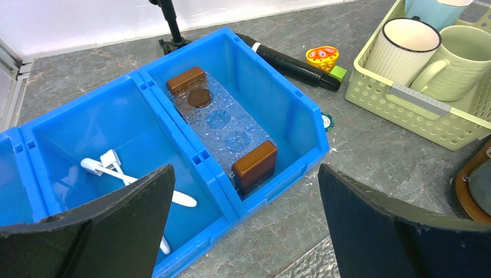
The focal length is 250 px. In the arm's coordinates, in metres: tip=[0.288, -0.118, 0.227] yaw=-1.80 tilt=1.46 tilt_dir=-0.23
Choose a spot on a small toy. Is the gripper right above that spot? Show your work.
Small toy: at (321, 56)
Spot straight below the gripper: (251, 243)
Error right in the image ≈ 0.136 m
Error up in the image ≈ 0.316 m
Image right, in the arm's axes = (cos(yaw), sin(yaw)) = (cos(-1.80), sin(-1.80)) = (-0.227, -0.974)
Image up, in the arm's axes = (-sin(yaw), cos(yaw)) = (0.974, -0.227)
Move = error right × image right + error up × image up = 0.136 × (-0.227, -0.974) + 0.316 × (0.974, -0.227) = (0.277, -0.204) m
Goal = tip + move = (0.288, -0.118) + (0.277, -0.204) = (0.565, -0.322) m
Length of the move = √(0.277² + (-0.204)²) = 0.344 m
Lined up (within 0.02 m)? 0.344 ≥ 0.02, so no
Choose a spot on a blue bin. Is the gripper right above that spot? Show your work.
Blue bin: at (284, 110)
Spot straight below the gripper: (251, 243)
Error right in the image ≈ 0.049 m
Error up in the image ≈ 0.163 m
Image right, in the arm's axes = (cos(yaw), sin(yaw)) = (cos(-1.80), sin(-1.80)) = (-0.227, -0.974)
Image up, in the arm's axes = (-sin(yaw), cos(yaw)) = (0.974, -0.227)
Move = error right × image right + error up × image up = 0.049 × (-0.227, -0.974) + 0.163 × (0.974, -0.227) = (0.148, -0.085) m
Goal = tip + move = (0.288, -0.118) + (0.148, -0.085) = (0.436, -0.203) m
Length of the move = √(0.148² + (-0.085)²) = 0.171 m
Lined up (within 0.02 m)? 0.171 ≥ 0.02, so no
